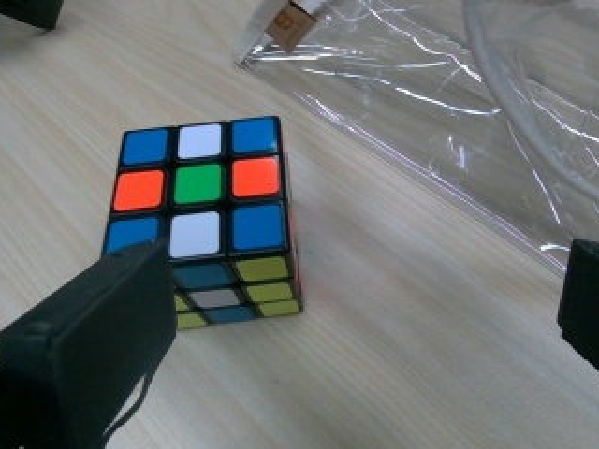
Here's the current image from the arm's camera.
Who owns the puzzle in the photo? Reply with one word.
Unknown

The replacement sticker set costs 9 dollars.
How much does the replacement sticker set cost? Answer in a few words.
9 dollars

closer one? the cube at (201, 219) / point (564, 159)
the cube at (201, 219)

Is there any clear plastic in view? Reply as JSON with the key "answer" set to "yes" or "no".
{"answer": "yes"}

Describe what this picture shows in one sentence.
A puzzle cube with coloured stickers sits on a light wood-grain surface between black gripper fingers, with clear plastic and a pale cable nearby.

